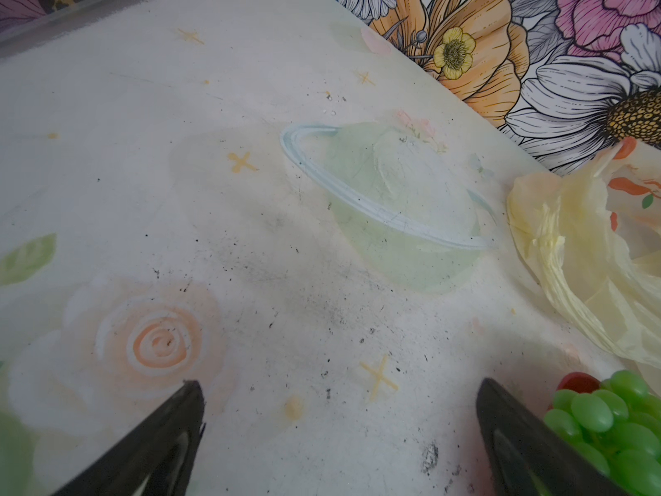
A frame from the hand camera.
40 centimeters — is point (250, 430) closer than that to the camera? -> Yep.
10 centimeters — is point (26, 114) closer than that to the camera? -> Nope.
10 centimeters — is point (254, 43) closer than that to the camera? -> Nope.
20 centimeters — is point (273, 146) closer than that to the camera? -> Nope.
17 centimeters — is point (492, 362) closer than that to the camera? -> Nope.
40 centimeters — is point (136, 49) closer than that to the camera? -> Yep.
